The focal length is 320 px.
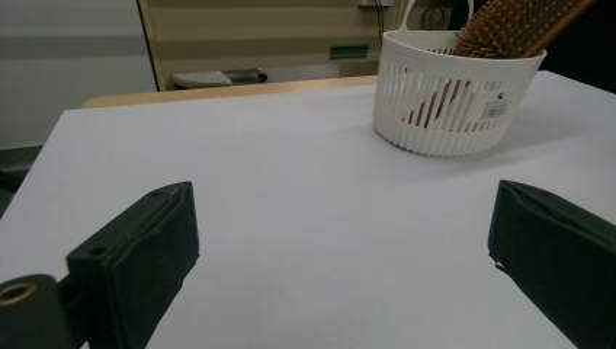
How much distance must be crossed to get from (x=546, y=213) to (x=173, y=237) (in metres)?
0.089

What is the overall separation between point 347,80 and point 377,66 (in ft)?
4.045

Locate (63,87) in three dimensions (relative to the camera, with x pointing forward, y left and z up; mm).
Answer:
(1182, 927, 327)

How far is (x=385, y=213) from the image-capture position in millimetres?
250

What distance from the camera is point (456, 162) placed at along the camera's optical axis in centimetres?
31.8

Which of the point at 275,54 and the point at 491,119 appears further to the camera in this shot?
the point at 275,54

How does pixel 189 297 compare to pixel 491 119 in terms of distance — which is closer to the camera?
pixel 189 297

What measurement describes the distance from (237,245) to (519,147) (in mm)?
323

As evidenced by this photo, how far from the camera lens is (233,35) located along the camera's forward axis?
1.349 meters

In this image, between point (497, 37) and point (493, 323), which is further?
point (497, 37)

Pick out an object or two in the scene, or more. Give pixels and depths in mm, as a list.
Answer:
- basket [442,118]: 294 mm

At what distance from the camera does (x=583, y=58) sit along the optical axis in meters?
0.920

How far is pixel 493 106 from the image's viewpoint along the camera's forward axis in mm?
289

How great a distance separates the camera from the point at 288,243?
0.218 meters

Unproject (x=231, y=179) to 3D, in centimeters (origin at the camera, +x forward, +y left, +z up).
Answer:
(27.5, 6.7, -0.4)

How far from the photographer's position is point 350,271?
20.2 centimetres

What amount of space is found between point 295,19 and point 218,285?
1431mm

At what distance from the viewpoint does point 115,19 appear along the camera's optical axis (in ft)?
3.735
